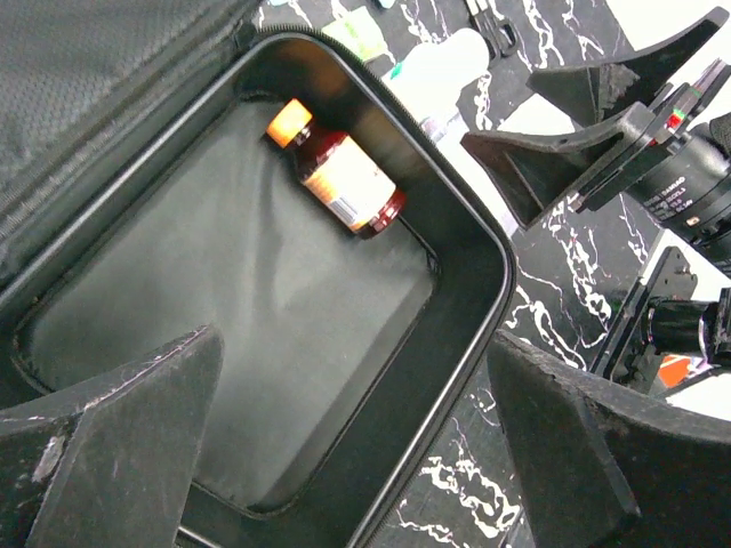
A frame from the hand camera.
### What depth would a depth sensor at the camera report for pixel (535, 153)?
27.6 cm

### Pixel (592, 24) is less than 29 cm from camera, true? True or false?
false

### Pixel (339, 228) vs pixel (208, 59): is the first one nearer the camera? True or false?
false

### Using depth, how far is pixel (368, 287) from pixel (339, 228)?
4.9 cm

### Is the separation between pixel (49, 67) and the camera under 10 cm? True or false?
false

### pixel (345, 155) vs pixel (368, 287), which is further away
pixel (368, 287)

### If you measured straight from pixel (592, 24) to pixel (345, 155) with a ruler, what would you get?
38.2 cm

